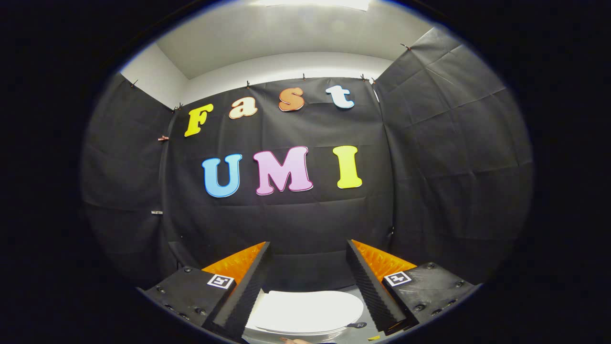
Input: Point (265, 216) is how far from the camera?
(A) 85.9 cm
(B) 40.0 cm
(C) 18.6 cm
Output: A
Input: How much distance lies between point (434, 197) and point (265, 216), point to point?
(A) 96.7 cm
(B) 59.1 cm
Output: A
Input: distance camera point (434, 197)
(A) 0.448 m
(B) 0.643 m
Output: B
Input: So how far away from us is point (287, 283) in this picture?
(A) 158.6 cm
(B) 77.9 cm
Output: B
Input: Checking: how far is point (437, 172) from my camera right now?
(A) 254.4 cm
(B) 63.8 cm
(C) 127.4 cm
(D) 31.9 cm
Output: B
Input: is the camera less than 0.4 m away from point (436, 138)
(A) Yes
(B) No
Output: B
